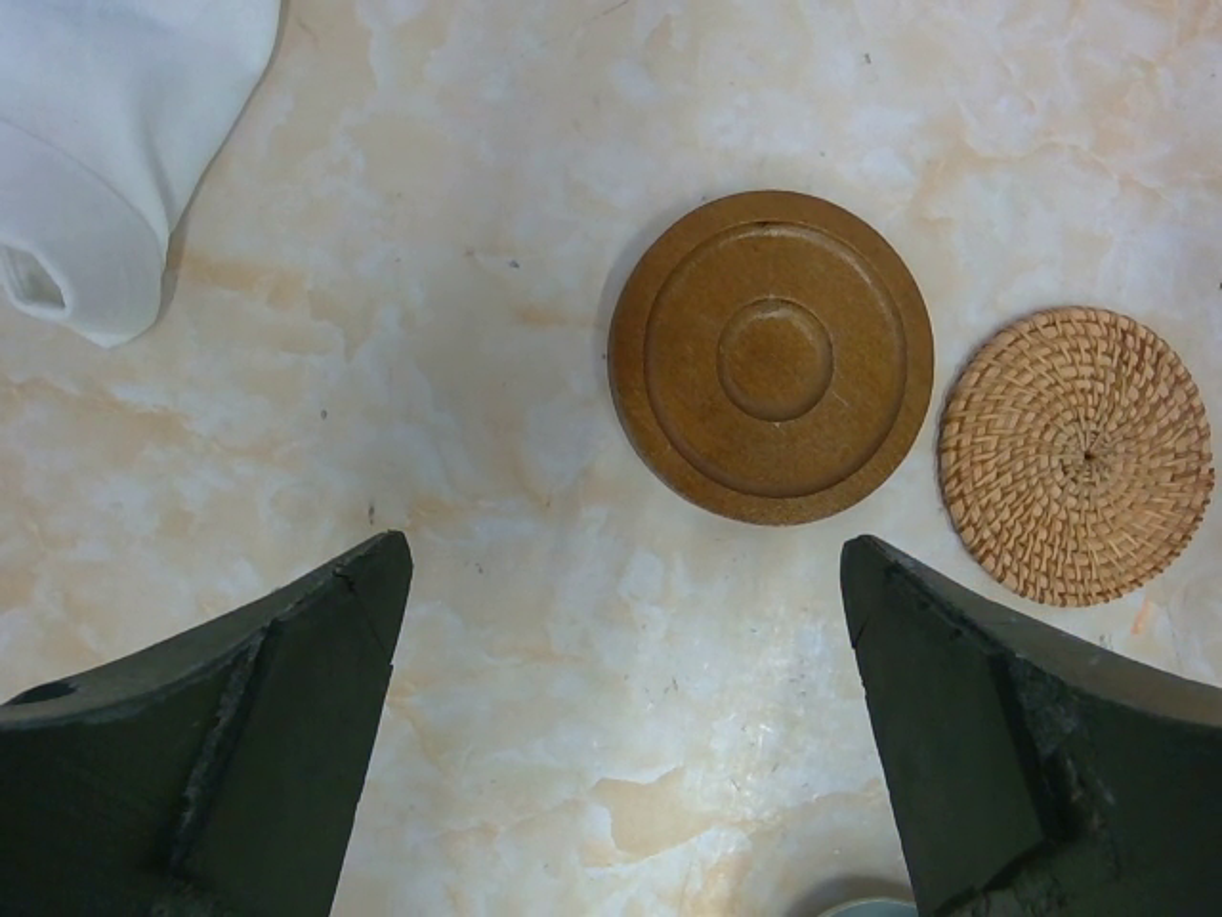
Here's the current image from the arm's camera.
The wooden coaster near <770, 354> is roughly 10.8 cm across.
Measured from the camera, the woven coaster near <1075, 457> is 26.3 cm away.
